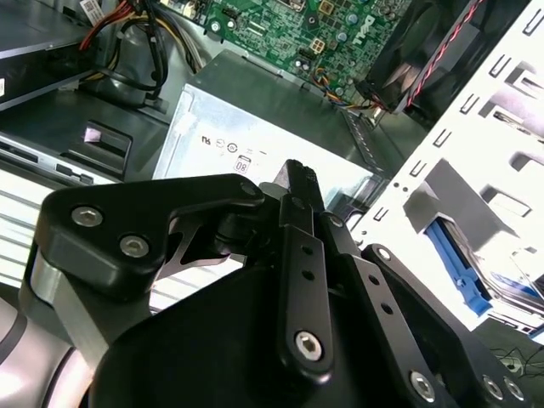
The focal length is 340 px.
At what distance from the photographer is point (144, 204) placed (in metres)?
0.086

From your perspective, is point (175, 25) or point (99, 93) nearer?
point (175, 25)

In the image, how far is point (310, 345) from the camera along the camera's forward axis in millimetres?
64

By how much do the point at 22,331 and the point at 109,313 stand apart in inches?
17.08

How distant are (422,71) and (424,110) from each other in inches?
0.95

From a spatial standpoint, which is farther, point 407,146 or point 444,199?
point 444,199

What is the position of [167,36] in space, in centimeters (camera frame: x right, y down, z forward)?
(-9.6, -15.5, 31.1)

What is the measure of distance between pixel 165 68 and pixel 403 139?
233 millimetres

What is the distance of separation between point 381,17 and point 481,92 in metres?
0.158

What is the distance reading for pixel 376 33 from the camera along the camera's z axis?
301 mm

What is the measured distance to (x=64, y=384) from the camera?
38.5 cm

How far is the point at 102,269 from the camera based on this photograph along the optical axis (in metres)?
0.068

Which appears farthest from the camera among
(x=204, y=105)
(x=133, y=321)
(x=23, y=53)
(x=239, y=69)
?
(x=239, y=69)

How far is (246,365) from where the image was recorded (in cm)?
6.3

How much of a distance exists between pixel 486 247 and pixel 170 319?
0.278 metres

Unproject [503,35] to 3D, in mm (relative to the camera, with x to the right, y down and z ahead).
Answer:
(115, -82, 164)

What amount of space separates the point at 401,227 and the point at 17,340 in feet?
1.568

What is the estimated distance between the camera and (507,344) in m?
1.770

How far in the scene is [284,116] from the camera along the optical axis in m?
0.232

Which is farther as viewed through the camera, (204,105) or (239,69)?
(239,69)

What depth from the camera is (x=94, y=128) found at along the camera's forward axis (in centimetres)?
21.5

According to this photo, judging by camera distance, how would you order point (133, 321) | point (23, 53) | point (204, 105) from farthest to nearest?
point (23, 53), point (204, 105), point (133, 321)

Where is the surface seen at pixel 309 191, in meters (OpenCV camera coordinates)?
(0.016, -0.004, 0.140)
